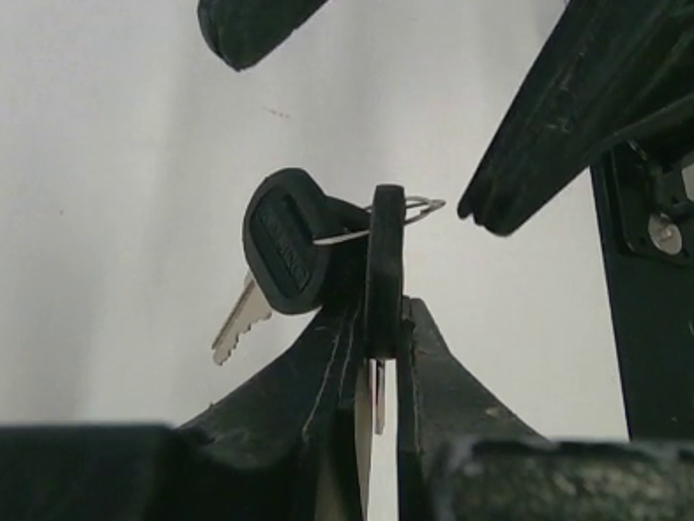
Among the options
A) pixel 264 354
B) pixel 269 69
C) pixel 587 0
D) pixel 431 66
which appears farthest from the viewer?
pixel 431 66

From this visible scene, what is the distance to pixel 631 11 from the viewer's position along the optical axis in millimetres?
86

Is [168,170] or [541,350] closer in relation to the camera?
[168,170]

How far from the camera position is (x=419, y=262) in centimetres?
35.2

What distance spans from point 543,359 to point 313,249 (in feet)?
0.844

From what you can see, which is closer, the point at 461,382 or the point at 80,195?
the point at 461,382

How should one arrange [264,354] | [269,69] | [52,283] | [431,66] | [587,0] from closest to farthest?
[587,0] → [52,283] → [264,354] → [269,69] → [431,66]

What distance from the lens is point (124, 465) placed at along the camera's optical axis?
0.035 metres

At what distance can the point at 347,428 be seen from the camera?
0.083 meters

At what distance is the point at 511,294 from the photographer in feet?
1.217

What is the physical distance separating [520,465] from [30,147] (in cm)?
29.4

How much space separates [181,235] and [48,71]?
0.091m

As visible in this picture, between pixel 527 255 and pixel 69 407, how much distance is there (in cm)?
24.5

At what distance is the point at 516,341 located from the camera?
36.1cm

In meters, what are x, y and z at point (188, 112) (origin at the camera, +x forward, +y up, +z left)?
(0.326, 0.069, 0.073)

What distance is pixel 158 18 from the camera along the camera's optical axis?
33.7 centimetres

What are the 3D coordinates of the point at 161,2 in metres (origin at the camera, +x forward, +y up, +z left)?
(0.341, 0.127, 0.090)

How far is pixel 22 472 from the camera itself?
3.5 centimetres

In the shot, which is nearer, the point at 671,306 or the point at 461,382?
the point at 461,382

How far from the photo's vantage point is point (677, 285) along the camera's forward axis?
1.412ft

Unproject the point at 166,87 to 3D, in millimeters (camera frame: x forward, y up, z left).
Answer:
(325, 81, 83)

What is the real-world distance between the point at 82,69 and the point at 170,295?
109 mm
